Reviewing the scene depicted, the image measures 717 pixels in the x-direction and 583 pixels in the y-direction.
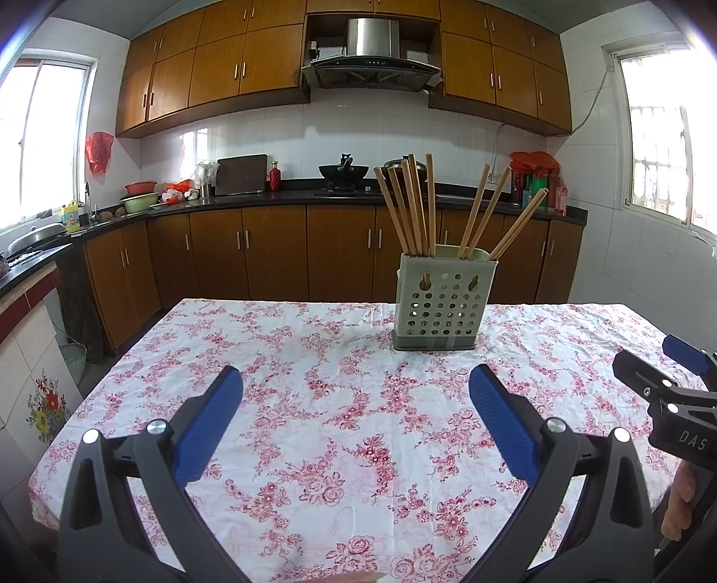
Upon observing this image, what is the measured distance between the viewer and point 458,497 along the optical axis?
17.4 cm

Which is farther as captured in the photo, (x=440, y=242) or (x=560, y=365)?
(x=440, y=242)

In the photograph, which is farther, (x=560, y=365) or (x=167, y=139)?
(x=167, y=139)

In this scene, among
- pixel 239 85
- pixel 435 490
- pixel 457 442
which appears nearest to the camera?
pixel 435 490

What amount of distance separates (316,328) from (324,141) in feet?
5.73

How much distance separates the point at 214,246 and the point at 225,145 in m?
0.91

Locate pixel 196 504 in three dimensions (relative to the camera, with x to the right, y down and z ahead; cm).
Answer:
(-13.3, 17.6, 14.8)

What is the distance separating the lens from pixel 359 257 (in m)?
1.52

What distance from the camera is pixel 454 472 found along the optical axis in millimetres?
199

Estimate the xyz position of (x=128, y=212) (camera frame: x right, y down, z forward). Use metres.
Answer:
(-1.800, -0.630, 1.543)

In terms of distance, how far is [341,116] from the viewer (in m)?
1.68

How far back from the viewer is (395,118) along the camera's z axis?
168.5 cm

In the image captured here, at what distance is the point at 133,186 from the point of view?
1.49m

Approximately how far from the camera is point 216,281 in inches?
61.04

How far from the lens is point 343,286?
1583 millimetres

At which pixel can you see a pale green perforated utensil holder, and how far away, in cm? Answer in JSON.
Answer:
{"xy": [444, 303], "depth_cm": 35.4}

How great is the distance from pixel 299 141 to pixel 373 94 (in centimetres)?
65.1

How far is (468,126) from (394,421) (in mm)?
2156

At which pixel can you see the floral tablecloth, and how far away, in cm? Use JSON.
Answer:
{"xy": [314, 404], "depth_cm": 28.2}

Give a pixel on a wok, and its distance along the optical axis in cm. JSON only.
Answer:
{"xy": [343, 171], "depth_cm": 145.8}
